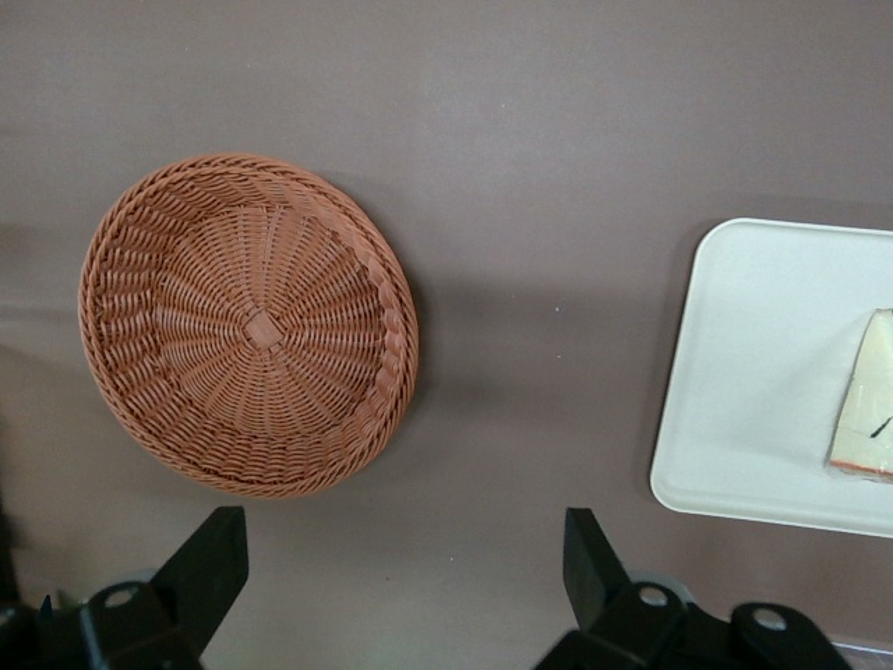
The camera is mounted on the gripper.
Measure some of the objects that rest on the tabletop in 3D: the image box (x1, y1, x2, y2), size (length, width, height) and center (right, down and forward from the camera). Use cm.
brown wicker basket: [80, 154, 419, 497], [28.2, 28.1, 5.8], [-16.4, -0.5, 47.6] cm

